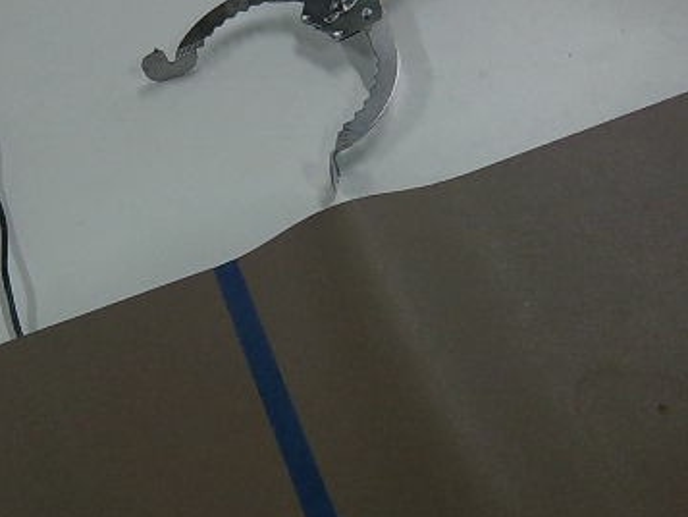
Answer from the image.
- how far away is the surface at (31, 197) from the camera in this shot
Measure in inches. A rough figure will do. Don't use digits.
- Twenty inches
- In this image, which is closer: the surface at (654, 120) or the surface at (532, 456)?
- The surface at (532, 456)
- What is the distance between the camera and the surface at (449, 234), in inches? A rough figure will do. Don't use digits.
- Fourteen inches
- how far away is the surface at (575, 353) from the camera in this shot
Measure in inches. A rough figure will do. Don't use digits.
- Thirteen inches
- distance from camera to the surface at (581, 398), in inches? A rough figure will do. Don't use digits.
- Thirteen inches
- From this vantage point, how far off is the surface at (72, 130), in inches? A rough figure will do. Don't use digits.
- Twenty-one inches
